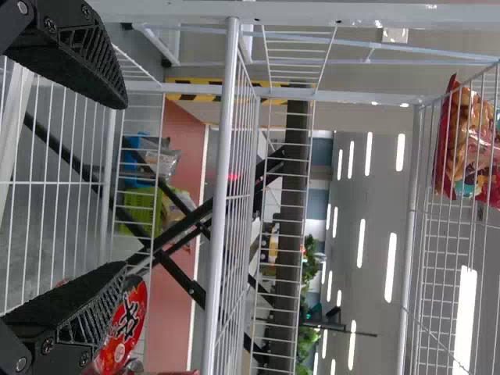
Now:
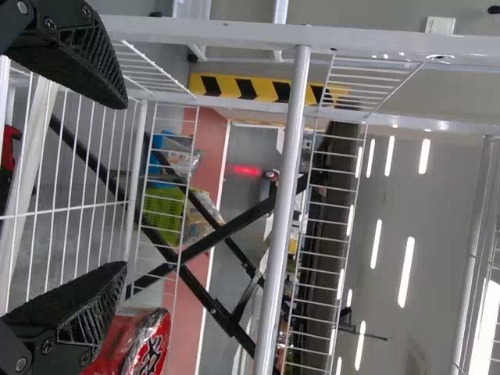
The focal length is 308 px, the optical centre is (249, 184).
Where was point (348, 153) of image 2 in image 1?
[300, 127]
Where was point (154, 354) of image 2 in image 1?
[131, 318]
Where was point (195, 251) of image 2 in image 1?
[171, 233]
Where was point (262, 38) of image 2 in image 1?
[199, 13]
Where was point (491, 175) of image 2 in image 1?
[422, 139]
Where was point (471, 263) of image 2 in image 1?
[411, 218]
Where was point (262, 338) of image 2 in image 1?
[212, 260]
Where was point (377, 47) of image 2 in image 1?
[289, 15]
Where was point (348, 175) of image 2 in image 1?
[301, 146]
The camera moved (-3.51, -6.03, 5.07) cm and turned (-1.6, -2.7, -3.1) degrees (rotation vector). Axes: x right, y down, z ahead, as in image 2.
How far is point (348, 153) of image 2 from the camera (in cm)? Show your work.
In image 1: (300, 127)
Lens distortion: small
Corrected for the turn = (300, 127) rotated by (1.6, 2.7, 3.1) degrees = (319, 121)
Parallax in y = 121 - 153 = -32 px
Pixels from centre = 121 - 184 = -63 px
Depth = (focal length · move down - pixels from centre · move ahead) / parallax = (308 · (-6.03) - (-63) · 5.07) / (-32) = (-1857.24 - (-319.41)) / (-32) = -1537.83 / (-32) = 48.1 cm
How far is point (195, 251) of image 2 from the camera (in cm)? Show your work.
In image 1: (171, 233)
Lens distortion: small
Corrected for the turn = (171, 233) rotated by (1.6, 2.7, 3.1) degrees = (184, 220)
Parallax in y = 220 - 251 = -31 px
Pixels from centre = 220 - 184 = 36 px
Depth = (focal length · move down - pixels from centre · move ahead) / parallax = (308 · (-6.03) - 36 · 5.07) / (-31) = (-1857.24 - 182.52) / (-31) = -2039.76 / (-31) = 65.8 cm
